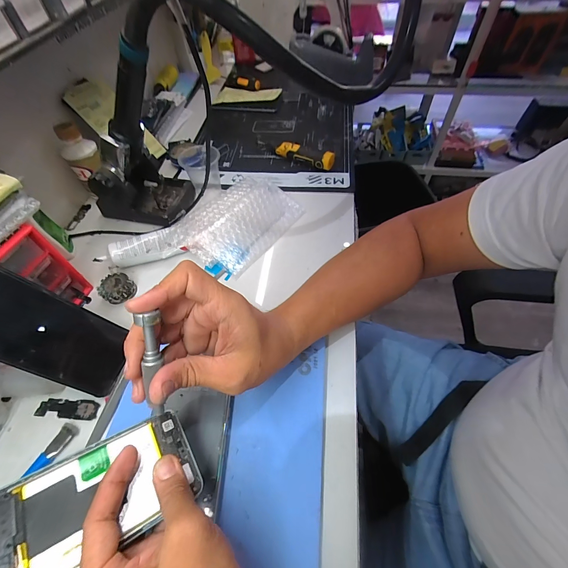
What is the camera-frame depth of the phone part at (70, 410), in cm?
32.3
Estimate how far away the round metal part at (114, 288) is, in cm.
40.1
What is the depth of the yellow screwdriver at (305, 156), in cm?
54.5
